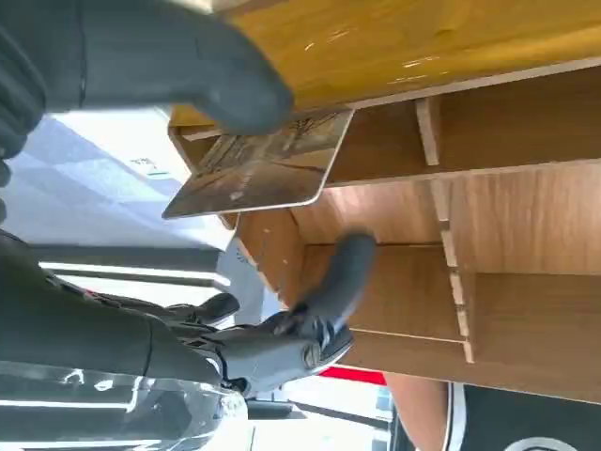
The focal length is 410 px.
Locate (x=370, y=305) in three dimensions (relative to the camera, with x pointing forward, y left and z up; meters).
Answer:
(0.233, -0.040, -0.046)

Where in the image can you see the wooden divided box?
(559, 216)

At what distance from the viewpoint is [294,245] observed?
0.845 ft

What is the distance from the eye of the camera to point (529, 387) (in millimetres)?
205

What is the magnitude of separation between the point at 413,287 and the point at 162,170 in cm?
18.7

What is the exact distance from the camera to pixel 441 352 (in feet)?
0.75

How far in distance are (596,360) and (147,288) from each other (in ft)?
14.26

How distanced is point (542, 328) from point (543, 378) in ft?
0.08

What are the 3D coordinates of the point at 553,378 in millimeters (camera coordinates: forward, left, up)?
(202, -124, -75)

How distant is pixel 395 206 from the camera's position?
22.7cm

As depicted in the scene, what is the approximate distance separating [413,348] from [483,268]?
0.06 meters

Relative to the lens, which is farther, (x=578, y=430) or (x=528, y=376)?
(x=578, y=430)

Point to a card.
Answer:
(260,168)

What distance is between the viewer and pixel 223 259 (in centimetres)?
394.0

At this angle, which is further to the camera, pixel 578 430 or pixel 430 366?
pixel 578 430

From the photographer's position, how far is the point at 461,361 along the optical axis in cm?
22.3

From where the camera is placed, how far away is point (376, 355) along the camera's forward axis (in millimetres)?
244

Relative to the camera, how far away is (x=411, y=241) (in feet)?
0.80
